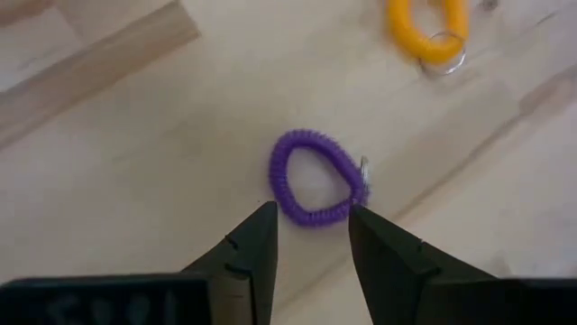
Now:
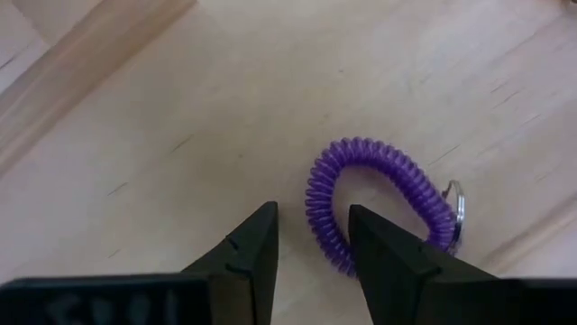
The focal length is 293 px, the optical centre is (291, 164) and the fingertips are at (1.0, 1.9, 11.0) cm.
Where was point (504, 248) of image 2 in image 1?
[408, 209]
